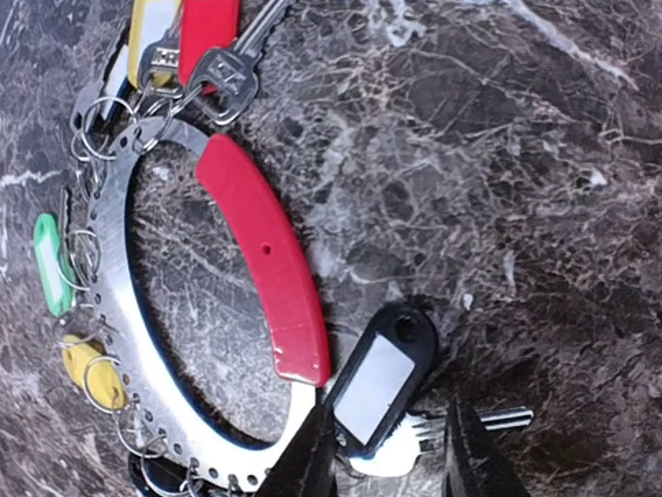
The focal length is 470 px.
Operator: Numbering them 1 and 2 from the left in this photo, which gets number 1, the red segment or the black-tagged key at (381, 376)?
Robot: the red segment
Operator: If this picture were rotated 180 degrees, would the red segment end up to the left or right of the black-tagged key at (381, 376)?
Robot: right
